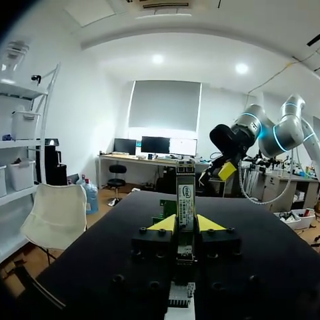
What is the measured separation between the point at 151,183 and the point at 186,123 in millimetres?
1530

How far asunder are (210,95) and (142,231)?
3328mm

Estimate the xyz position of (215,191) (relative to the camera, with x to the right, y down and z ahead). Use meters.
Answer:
(1.144, 0.666, 2.704)

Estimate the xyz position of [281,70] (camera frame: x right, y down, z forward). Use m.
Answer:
(1.955, -1.600, 1.322)

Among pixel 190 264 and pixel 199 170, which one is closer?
pixel 190 264

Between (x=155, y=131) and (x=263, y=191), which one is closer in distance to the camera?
(x=263, y=191)

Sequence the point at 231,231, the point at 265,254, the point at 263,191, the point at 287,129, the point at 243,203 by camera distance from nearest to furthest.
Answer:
the point at 231,231, the point at 265,254, the point at 287,129, the point at 243,203, the point at 263,191

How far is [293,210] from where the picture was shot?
51.66 inches

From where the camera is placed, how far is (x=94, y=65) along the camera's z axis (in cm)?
201.8

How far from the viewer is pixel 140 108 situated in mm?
3159

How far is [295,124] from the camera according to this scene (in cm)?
27.3

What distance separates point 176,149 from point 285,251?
107.40 inches

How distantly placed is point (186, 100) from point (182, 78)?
539 mm

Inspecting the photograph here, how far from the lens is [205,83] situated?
2785 mm

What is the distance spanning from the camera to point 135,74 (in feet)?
9.087

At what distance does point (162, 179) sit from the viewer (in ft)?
8.266

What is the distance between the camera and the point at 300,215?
118.1 centimetres

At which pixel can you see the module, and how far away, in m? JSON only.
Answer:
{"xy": [184, 192], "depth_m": 0.111}
